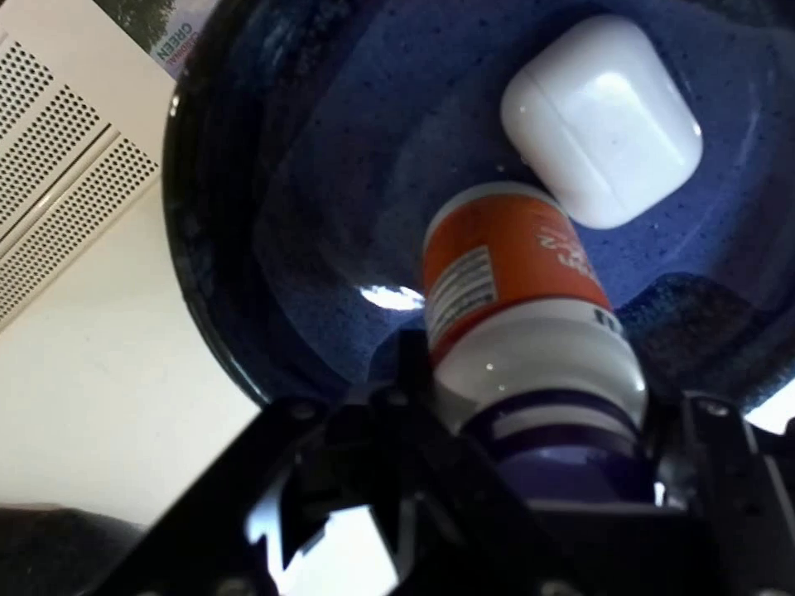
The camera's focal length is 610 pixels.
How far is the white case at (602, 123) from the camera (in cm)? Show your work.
Real size ≈ 5.9 cm
Edge pixels: (549, 45), (657, 203)
Size in the image = sqrt((657 - 549)^2 + (203 - 45)^2) = 191 px
Distance from the camera = focal length * real size / size in the image = 610 * 5.9 / 191 = 18.8 cm
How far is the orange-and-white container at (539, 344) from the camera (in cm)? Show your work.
Real size ≈ 4.8 cm
Edge pixels: (429, 351), (624, 337)
Size in the image = sqrt((624 - 429)^2 + (351 - 337)^2) = 196 px
Distance from the camera = focal length * real size / size in the image = 610 * 4.8 / 196 = 14.9 cm
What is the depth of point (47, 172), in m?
0.386
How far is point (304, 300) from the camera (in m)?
0.199
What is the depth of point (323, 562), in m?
0.344
